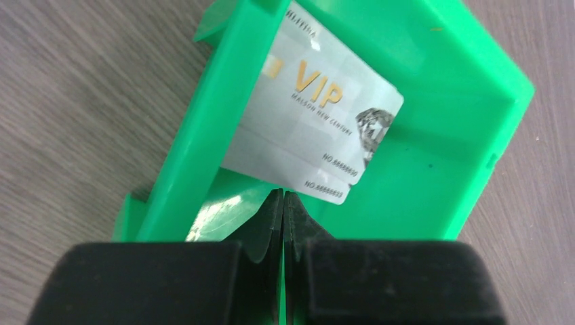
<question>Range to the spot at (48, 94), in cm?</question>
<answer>11.5 centimeters</answer>
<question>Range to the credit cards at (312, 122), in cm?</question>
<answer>13.5 centimeters</answer>
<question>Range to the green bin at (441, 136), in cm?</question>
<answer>13.6 centimeters</answer>
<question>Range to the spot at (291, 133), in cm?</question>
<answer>13.3 centimeters</answer>
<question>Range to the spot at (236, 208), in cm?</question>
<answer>16.2 centimeters</answer>
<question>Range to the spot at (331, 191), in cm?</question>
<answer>15.5 centimeters</answer>
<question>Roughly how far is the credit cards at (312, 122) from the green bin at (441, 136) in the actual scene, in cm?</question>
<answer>6.1 centimeters</answer>
